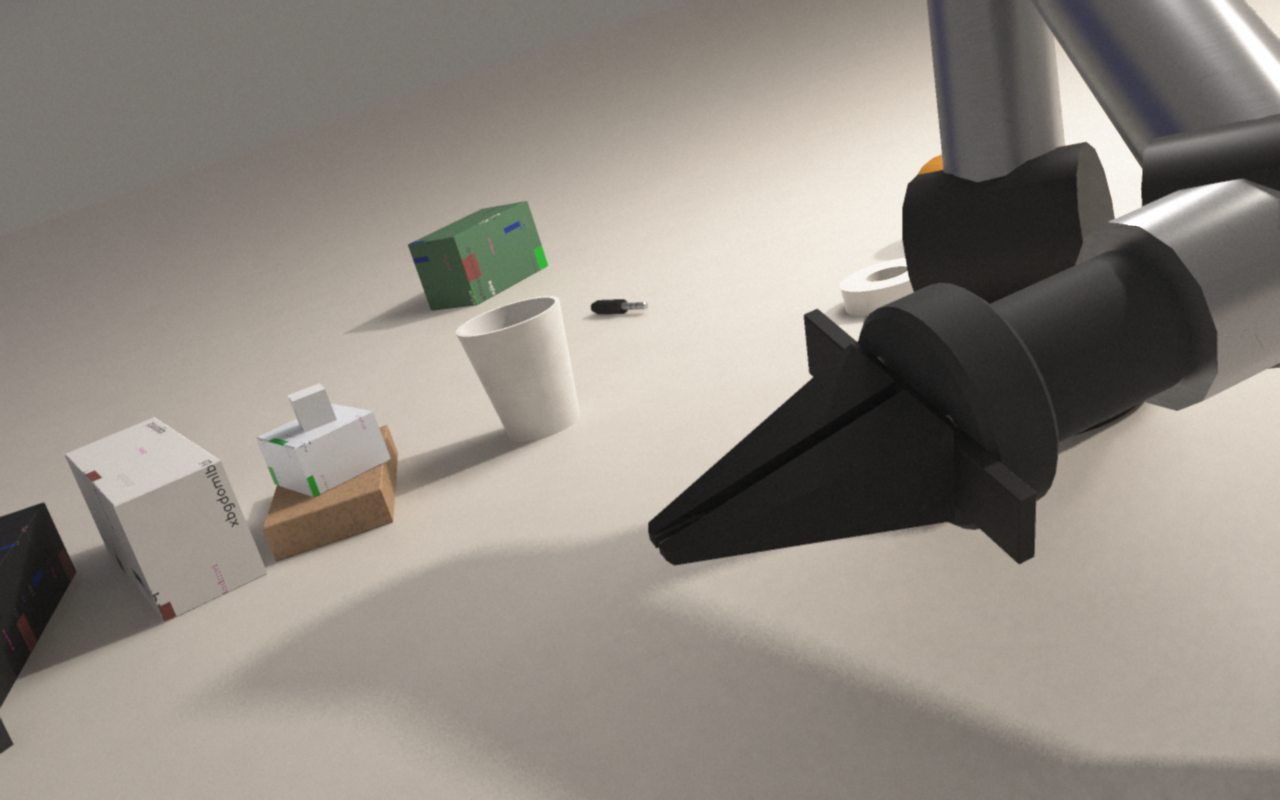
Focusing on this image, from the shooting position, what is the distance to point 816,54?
8.948 ft

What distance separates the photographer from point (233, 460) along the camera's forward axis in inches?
46.09

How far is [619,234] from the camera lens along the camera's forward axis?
1599 mm

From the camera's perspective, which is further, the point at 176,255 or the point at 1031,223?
the point at 176,255

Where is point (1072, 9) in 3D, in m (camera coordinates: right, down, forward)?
(0.171, -0.155, 0.566)

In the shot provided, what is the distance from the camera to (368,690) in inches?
27.08

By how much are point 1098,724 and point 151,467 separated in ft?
2.032

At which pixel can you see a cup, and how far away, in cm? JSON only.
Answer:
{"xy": [524, 366], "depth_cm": 95.7}

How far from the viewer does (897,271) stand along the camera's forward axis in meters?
1.053

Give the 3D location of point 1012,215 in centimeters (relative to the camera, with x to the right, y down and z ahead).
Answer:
(18.3, -9.0, 70.1)

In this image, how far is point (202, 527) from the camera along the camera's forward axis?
0.863 metres

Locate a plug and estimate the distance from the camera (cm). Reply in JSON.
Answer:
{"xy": [616, 306], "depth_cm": 124.0}

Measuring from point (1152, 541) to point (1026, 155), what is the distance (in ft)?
0.709

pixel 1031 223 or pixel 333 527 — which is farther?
pixel 333 527

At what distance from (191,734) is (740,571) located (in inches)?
11.04

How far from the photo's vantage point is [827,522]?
0.400 m

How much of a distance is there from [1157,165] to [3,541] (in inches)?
29.89

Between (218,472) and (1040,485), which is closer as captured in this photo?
(1040,485)

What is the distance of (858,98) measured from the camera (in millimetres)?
2030
